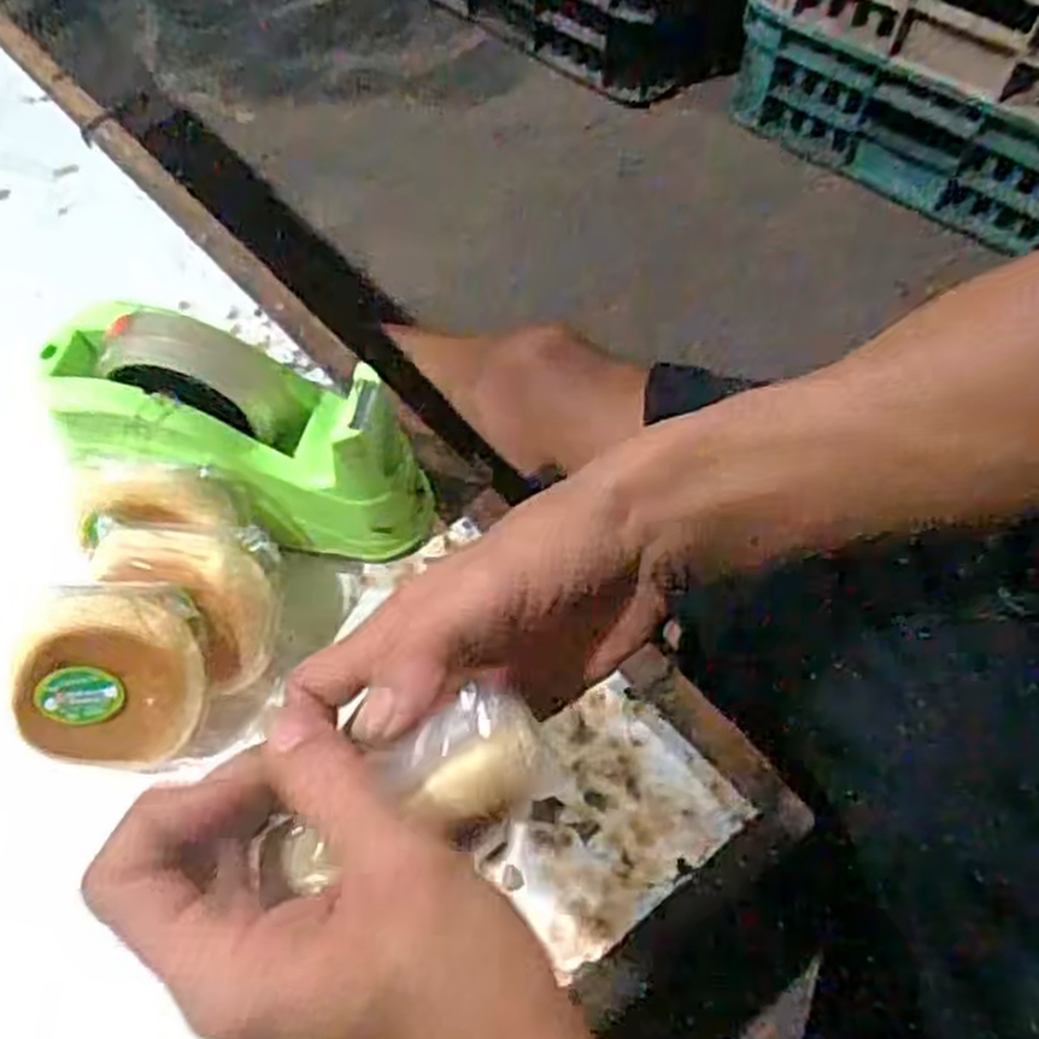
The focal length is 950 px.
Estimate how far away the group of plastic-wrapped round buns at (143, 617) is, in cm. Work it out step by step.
Endpoints: (143, 465), (143, 771)
Actual span: about 14.8 cm
Span in the image = 771 - 465 = 306 px
Depth = focal length * actual span / span in the image = 950 * 14.8 / 306 = 45.9 cm
